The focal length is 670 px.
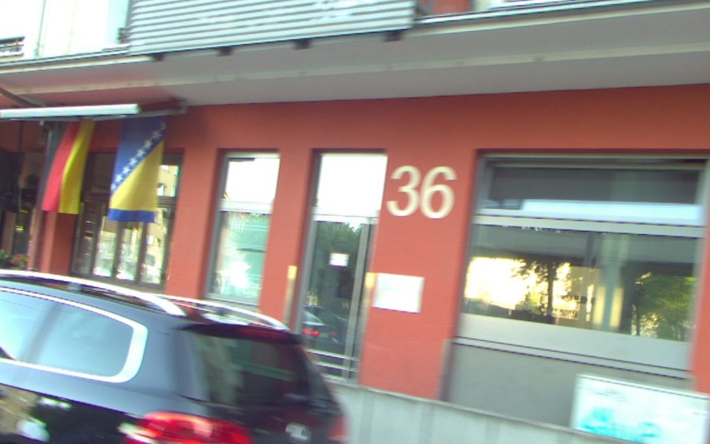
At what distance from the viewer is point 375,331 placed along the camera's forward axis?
775 centimetres

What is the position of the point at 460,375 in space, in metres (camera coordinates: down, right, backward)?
(1.62, 1.16, -7.20)

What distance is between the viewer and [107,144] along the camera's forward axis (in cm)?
1085

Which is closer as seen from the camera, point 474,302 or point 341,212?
point 474,302

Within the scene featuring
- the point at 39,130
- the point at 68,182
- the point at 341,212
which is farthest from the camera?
the point at 39,130

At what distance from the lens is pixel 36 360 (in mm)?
3618

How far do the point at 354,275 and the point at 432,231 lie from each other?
99.4 inches

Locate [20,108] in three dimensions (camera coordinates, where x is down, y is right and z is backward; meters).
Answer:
(-1.79, -5.61, -11.90)

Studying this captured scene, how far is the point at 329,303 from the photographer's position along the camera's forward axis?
9.39m

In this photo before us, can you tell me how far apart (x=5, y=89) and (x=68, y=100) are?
3.65ft

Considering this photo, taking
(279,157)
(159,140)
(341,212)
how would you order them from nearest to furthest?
1. (341,212)
2. (279,157)
3. (159,140)

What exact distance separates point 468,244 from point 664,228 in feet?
6.68

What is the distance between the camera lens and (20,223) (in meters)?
12.9

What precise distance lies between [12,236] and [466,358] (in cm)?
930

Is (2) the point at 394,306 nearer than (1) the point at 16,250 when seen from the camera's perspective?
Yes

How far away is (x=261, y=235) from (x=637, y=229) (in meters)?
4.85

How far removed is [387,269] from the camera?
781cm

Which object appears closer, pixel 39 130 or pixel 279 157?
pixel 279 157

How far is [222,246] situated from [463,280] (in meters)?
3.85

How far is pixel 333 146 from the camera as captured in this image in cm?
851

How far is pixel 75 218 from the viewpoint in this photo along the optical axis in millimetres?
11498

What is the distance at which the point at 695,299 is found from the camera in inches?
238

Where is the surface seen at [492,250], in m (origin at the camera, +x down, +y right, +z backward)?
(0.37, 1.81, -8.76)
